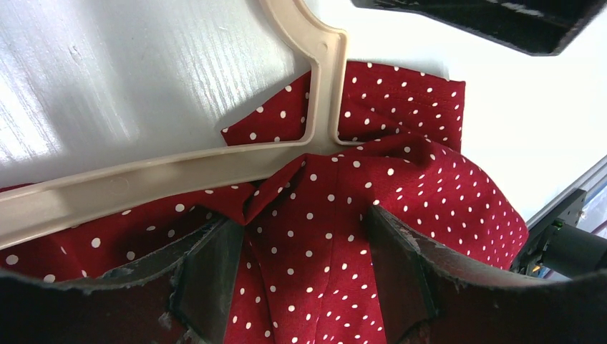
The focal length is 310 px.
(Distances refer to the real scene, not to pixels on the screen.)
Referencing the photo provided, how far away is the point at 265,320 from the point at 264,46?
0.411ft

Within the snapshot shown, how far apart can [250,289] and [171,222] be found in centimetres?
4.9

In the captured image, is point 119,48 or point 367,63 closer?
point 119,48

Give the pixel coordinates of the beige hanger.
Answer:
(179, 172)

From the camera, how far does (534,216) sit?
38.4 centimetres

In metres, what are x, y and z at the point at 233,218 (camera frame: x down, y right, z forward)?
(0.019, -0.031, 0.126)

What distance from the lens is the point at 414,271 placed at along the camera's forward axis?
3.30 inches

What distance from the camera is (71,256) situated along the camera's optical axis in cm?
10.6

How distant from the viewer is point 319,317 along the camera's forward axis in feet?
0.49

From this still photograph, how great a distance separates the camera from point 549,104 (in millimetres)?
305

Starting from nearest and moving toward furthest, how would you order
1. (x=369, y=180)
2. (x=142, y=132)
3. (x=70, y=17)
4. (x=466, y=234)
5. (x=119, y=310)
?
(x=119, y=310) < (x=70, y=17) < (x=142, y=132) < (x=369, y=180) < (x=466, y=234)

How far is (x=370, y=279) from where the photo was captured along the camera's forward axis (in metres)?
0.15

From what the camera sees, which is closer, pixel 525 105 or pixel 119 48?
pixel 119 48

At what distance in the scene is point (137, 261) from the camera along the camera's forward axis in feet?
0.28

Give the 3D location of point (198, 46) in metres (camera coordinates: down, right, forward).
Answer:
(-0.050, -0.043, 0.121)

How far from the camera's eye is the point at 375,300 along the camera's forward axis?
0.16 metres

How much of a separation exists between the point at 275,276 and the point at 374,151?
0.249ft

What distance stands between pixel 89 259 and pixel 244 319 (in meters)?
0.07
